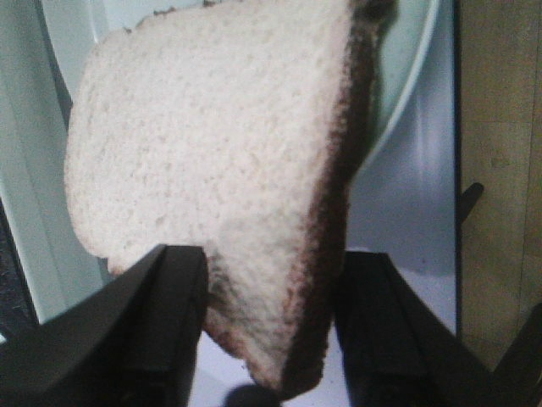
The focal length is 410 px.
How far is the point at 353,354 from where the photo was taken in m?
0.09

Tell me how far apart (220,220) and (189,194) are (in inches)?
0.71

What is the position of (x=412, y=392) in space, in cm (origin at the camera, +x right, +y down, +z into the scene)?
(2.5, 3.6, 7.3)

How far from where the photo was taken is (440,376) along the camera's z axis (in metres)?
0.07

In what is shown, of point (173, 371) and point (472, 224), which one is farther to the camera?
point (472, 224)

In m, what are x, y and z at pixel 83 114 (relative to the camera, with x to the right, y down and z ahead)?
(-0.083, -0.031, 0.183)

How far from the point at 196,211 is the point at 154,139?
0.04m

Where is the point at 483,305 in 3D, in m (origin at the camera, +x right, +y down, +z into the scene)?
(0.470, 0.269, 0.932)

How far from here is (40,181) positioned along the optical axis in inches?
8.56

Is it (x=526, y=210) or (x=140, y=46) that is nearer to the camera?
(x=140, y=46)

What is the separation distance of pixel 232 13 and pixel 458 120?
75 mm

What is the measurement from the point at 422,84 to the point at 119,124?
0.370 feet

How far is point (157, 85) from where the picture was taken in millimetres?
151

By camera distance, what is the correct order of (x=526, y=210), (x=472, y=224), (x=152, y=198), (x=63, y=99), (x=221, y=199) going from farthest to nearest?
1. (x=472, y=224)
2. (x=526, y=210)
3. (x=63, y=99)
4. (x=152, y=198)
5. (x=221, y=199)

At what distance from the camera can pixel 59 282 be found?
0.23m

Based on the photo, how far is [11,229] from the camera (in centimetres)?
20.8

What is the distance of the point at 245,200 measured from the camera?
11.7 cm

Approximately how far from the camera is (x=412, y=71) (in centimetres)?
10.8

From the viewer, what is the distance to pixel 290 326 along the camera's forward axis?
0.337 ft

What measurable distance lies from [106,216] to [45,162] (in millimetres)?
80

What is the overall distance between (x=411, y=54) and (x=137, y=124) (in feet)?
0.33

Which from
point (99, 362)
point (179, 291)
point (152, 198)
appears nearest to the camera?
point (99, 362)
